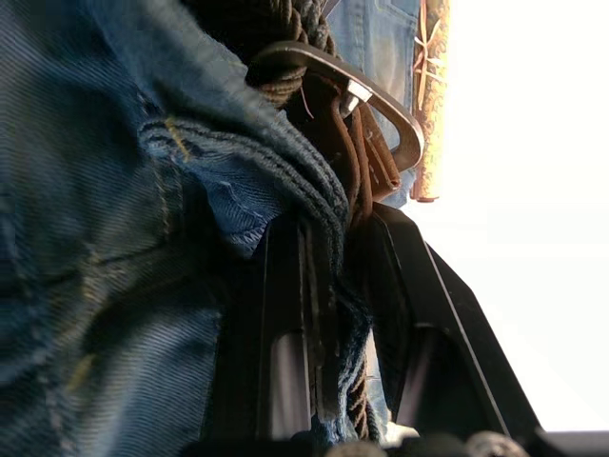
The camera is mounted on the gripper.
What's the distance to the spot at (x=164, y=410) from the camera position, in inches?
Approx. 3.5 in.

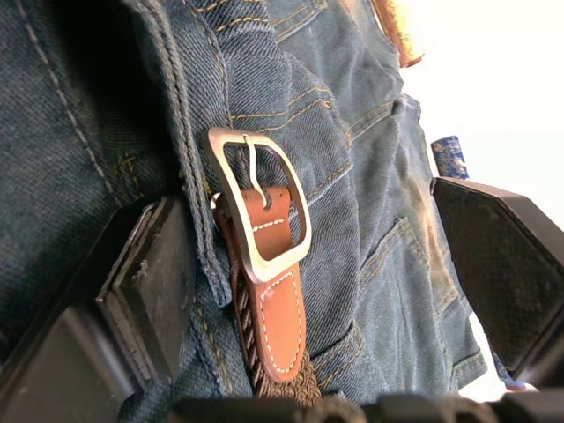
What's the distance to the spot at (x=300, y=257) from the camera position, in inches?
Approx. 4.5 in.

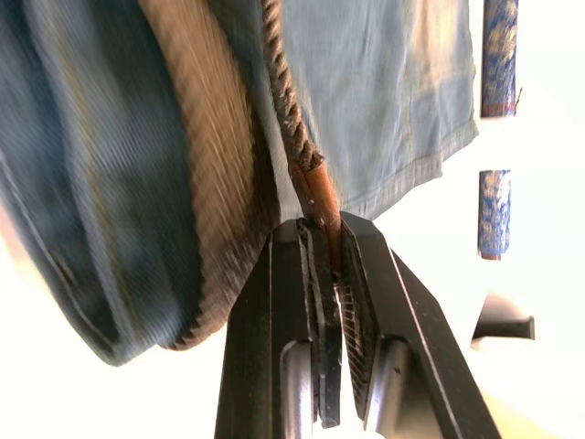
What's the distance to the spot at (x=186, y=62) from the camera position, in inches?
Approx. 3.5 in.

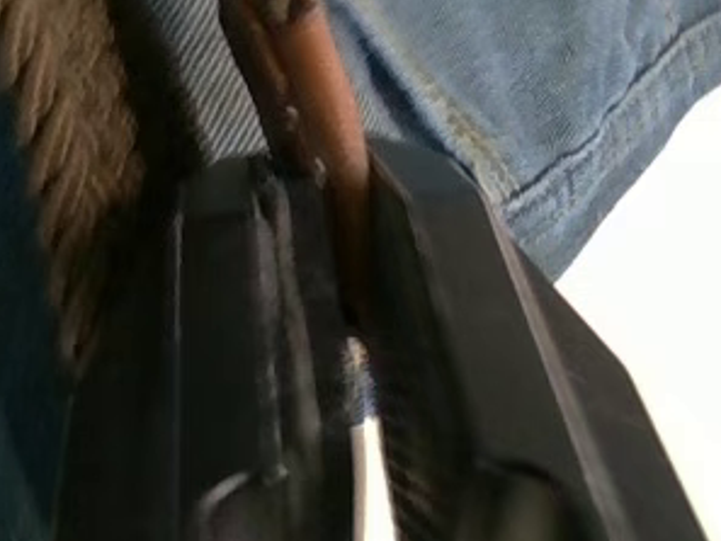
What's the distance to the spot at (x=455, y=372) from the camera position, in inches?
Approx. 2.6 in.

